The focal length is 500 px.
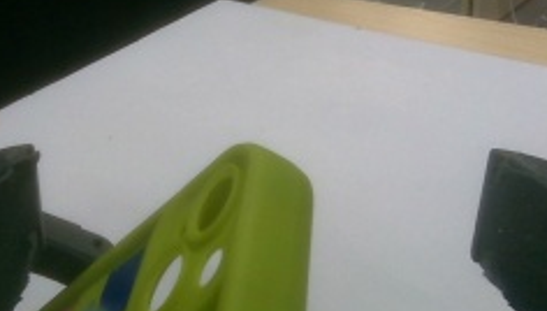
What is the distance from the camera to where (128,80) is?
445 mm

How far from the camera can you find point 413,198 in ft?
0.932

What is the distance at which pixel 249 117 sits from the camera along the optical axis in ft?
1.210

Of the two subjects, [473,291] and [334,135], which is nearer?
[473,291]

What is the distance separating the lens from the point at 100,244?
0.147 meters

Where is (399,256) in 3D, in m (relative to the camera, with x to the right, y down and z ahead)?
(0.060, 0.048, 0.254)

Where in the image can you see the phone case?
[219, 281]

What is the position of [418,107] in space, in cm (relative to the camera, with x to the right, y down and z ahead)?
(9.6, -3.2, 35.1)

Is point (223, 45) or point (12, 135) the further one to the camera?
point (223, 45)

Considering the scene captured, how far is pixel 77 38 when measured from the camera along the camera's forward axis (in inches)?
36.44

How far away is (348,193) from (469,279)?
0.254ft

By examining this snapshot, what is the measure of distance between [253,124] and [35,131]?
0.186 meters

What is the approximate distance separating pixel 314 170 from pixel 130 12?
33.84 inches

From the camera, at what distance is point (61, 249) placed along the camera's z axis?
5.53 inches

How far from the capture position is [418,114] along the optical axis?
0.344m

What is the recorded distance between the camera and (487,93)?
353 millimetres

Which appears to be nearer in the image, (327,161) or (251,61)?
(327,161)

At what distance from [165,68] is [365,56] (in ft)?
0.580
